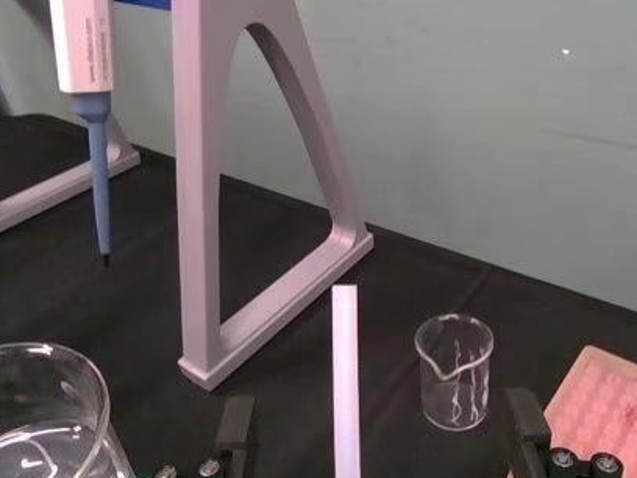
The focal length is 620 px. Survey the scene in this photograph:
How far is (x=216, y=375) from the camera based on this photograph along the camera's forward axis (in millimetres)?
366

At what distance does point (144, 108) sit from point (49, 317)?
0.725 m

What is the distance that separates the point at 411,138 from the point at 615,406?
0.527 metres

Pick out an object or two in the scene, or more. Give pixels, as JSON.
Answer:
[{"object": "rod", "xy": [347, 413]}]

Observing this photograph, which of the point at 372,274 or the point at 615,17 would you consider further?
the point at 615,17

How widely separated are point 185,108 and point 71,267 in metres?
0.234

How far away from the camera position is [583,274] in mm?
704

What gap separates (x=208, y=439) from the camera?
1.125ft

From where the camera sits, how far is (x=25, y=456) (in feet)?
0.837

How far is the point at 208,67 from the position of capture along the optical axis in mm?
292

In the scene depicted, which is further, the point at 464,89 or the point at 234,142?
the point at 234,142

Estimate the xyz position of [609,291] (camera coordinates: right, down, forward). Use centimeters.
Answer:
(33.4, 6.0, 69.5)

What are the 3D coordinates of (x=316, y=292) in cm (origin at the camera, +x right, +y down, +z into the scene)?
(-0.1, 3.6, 41.8)

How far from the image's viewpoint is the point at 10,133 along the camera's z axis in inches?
27.77

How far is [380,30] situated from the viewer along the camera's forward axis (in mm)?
695

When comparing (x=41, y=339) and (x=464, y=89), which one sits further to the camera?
(x=464, y=89)

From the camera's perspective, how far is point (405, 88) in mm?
718

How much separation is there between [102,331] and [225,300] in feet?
0.272
